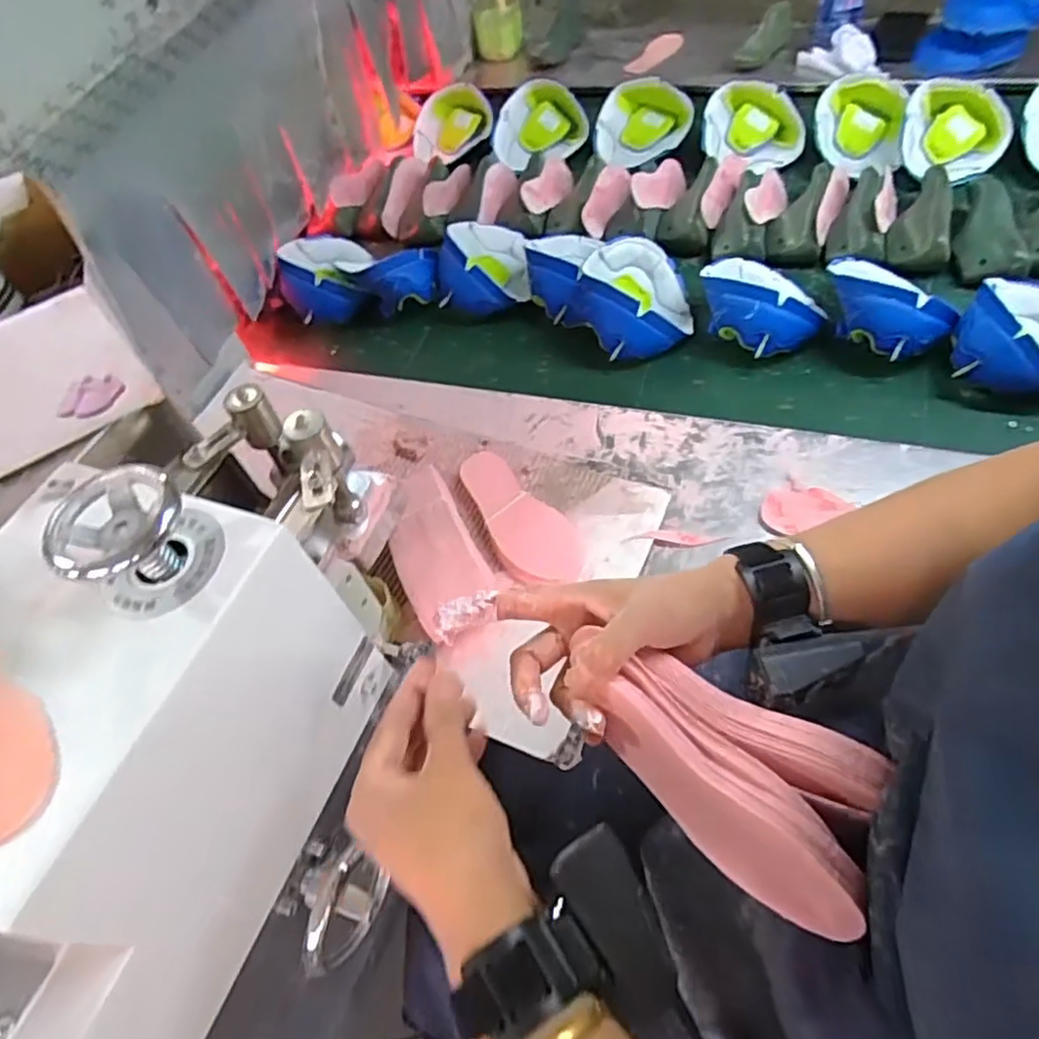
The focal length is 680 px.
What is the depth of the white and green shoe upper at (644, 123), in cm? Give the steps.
Edge pixels: (595, 122), (693, 122)
True span ~ 16.1 cm
Span in pixels = 693 - 595 = 98 px
Distance from the camera = focal length * true span / span in pixels = 680 * 16.1 / 98 = 111.7 cm
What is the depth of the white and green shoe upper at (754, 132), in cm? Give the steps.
Edge pixels: (702, 126), (805, 127)
True span ~ 16.2 cm
Span in pixels = sqrt((805 - 702)**2 + (127 - 126)**2) = 103 px
Distance from the camera = focal length * true span / span in pixels = 680 * 16.2 / 103 = 107.0 cm
